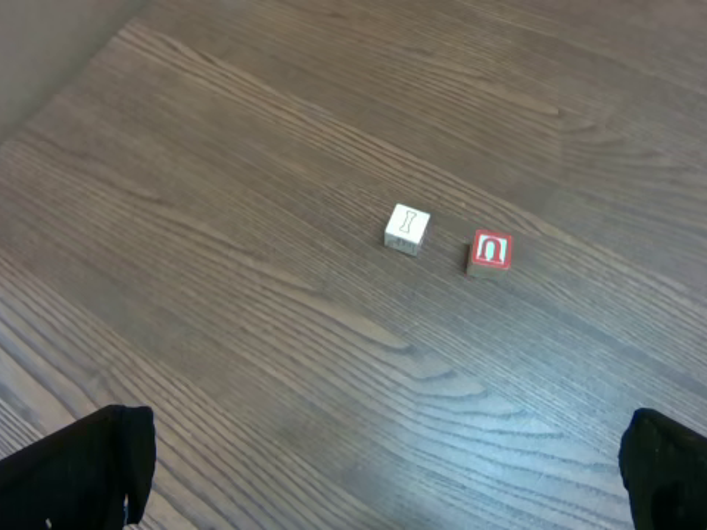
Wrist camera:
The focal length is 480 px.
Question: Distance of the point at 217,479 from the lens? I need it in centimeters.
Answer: ~36.4cm.

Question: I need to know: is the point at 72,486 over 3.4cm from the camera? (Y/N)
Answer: Y.

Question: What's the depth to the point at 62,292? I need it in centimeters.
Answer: ~42.8cm.

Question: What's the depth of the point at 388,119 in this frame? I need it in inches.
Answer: ~18.7in.

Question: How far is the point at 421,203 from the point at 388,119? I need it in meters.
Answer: ~0.099m.

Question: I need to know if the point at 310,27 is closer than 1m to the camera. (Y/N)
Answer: Y.

